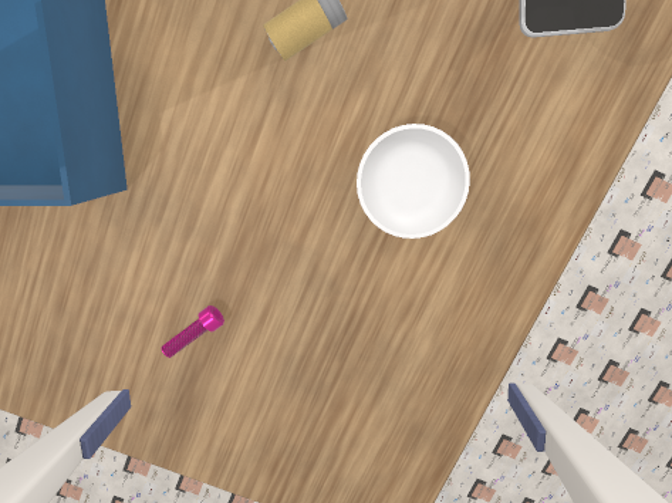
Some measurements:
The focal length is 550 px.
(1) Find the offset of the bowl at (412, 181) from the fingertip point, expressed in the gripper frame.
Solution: 2.1 inches right, 1.2 inches up and 11.0 inches forward
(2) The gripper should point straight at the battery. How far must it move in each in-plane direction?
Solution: 0.8 inches left and 5.2 inches up
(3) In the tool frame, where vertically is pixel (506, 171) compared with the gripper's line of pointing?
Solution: 1.5 inches up
